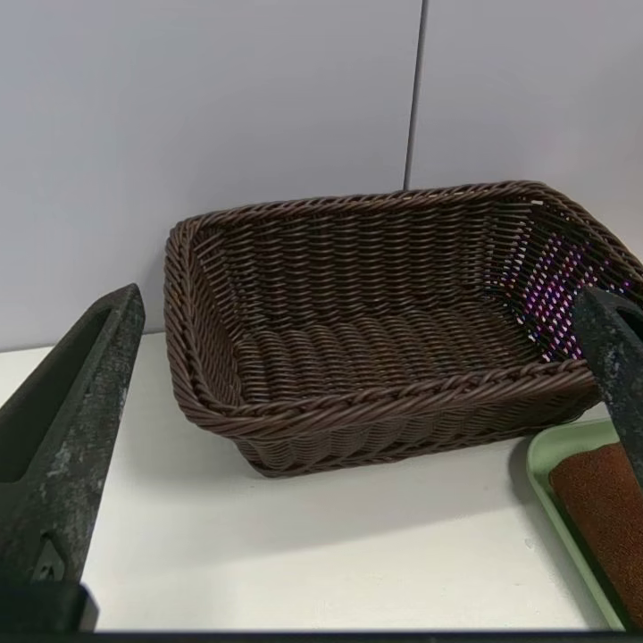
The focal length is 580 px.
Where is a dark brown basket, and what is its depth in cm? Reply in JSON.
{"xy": [382, 330], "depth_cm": 46.3}
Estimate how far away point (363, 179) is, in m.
0.43
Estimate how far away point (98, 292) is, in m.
0.45
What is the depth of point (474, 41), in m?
0.38
